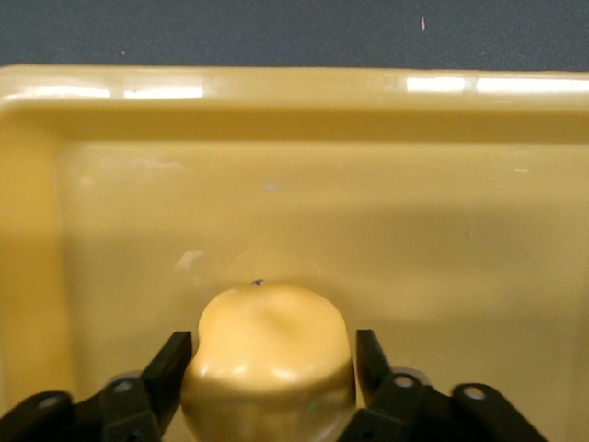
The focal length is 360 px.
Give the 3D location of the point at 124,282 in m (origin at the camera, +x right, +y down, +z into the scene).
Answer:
(-0.081, 0.027, 0.166)

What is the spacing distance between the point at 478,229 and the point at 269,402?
123 mm

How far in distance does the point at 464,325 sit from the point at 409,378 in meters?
0.08

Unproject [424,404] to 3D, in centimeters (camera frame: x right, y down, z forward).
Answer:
(3.8, 5.4, 10.6)

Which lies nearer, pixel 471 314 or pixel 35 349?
pixel 35 349

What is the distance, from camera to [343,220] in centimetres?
16.6

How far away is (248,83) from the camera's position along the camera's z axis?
13.7 cm

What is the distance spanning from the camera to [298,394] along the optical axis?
0.12 metres

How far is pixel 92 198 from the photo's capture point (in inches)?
6.29

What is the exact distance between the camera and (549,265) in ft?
0.57

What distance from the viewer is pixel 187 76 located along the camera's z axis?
13.6 centimetres

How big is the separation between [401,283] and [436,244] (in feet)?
0.08

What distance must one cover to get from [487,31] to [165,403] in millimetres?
201

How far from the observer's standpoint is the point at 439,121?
0.15m

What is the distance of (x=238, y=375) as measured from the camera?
117mm

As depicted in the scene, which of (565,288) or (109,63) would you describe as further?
(565,288)

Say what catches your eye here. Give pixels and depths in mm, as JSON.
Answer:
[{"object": "yellow-tan potato", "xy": [267, 350], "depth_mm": 121}, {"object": "orange-yellow tray", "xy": [277, 93], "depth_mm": 138}]
